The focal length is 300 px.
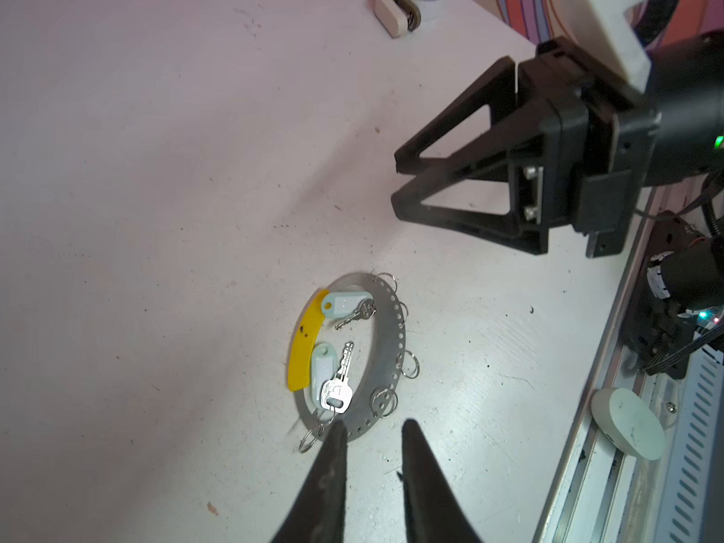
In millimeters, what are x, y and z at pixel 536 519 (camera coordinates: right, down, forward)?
(143, 189, 244)

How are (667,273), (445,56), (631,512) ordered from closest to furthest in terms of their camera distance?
(631,512)
(667,273)
(445,56)

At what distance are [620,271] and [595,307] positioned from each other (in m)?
0.063

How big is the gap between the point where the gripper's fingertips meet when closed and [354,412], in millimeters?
166

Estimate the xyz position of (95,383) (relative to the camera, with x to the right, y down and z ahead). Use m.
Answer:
(-0.194, 0.077, 0.232)

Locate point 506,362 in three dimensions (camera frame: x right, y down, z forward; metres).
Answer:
(0.138, 0.080, 0.283)

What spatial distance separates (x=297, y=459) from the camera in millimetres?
235

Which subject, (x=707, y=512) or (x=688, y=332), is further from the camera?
(x=688, y=332)

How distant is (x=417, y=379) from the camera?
26.7cm

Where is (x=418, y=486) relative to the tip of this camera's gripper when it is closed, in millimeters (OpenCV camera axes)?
(9, -4, -26)

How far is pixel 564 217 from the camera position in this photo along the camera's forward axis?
0.443 ft

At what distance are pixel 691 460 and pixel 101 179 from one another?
1.968ft

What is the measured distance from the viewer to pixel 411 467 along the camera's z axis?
7.5 cm

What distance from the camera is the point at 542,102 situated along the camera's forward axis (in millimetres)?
119

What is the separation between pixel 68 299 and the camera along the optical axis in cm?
24.8

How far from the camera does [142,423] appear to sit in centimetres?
22.9

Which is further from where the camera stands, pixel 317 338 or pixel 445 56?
pixel 445 56

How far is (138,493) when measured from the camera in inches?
8.49

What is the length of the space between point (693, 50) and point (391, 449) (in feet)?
0.907

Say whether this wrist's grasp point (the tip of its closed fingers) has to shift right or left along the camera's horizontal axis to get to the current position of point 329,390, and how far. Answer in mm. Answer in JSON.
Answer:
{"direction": "left", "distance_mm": 30}

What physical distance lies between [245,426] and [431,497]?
0.210 m

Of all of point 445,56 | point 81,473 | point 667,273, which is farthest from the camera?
point 445,56

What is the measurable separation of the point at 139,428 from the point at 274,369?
0.097 metres

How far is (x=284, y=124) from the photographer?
1.096 ft

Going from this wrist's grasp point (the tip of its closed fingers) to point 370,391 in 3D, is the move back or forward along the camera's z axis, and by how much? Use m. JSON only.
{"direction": "forward", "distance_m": 0.163}

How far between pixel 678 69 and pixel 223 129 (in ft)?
1.133
